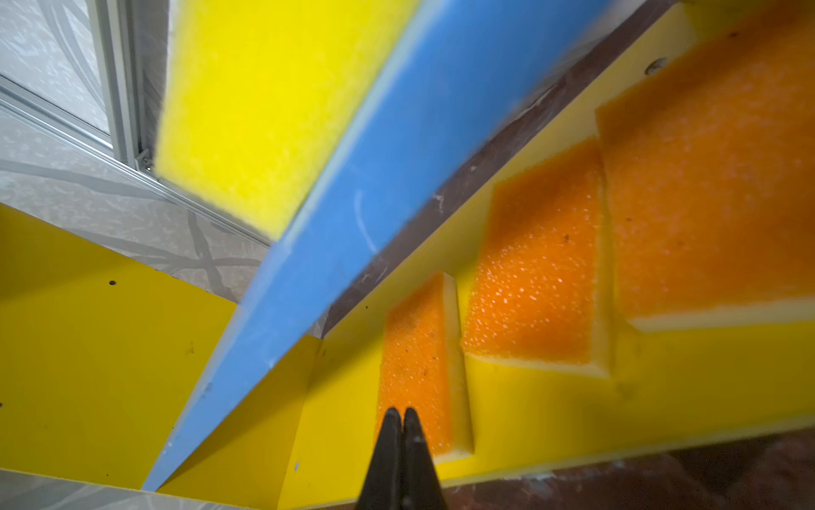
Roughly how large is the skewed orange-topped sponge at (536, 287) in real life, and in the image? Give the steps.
Real span ≈ 11.6 cm
Endpoints: (535, 367), (539, 164)
Span in the image = √((539 − 535)² + (367 − 164)²) = 203 px
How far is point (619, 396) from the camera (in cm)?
11.4
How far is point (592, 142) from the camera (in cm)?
15.7
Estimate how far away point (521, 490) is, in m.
0.138
